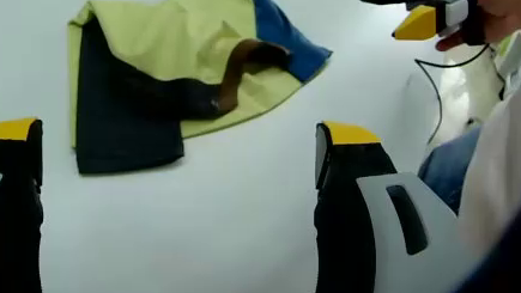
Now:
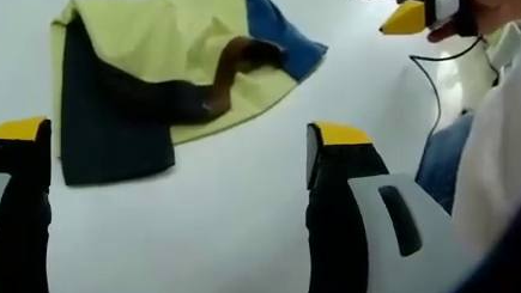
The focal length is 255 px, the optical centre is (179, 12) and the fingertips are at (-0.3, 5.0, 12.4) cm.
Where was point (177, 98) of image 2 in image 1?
[188, 95]
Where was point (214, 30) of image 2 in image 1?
[224, 33]
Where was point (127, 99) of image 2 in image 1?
[140, 95]
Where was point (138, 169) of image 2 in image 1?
[148, 160]
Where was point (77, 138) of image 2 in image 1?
[91, 129]
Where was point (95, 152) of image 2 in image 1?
[108, 143]
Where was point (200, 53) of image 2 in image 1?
[210, 54]
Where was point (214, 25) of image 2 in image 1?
[224, 29]
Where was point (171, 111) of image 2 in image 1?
[182, 107]
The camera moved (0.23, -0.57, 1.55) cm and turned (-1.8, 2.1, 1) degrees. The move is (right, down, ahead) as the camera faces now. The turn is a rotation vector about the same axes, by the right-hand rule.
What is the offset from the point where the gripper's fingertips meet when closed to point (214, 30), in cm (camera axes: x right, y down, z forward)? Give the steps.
In image 1: (224, 33)
Lens distortion: small
Corrected for the turn = (224, 33) rotated by (1.8, -2.1, -1) degrees = (215, 24)
Shift in y = 24 - 30 = -6 px, too small to triangulate
Depth by eye ≈ 28.3 cm
Right of the camera = (x - centre x) × depth / focal length = (214 - 179) × 28.3 / 255 = 3.9 cm
Down from the camera = (y - centre y) × depth / focal length = (30 - 12) × 28.3 / 255 = 2.0 cm
Offset = (right, down, depth) - fingertips = (3.9, 2.0, 28.3) - (-0.3, 5.0, 12.4) = (4.2, -3.0, 15.9) cm
Between the fingers? no
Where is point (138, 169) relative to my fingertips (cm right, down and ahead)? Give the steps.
In image 1: (148, 160)
Lens distortion: too large to triangulate
Depth by eye ≈ 16.1 cm
Right of the camera ≈ -3.1 cm
Down from the camera ≈ 11.6 cm
Offset = (right, down, depth) - fingertips = (-3.1, 11.6, 16.1) - (-0.3, 5.0, 12.4) = (-2.8, 6.6, 3.7) cm
Between the fingers? no
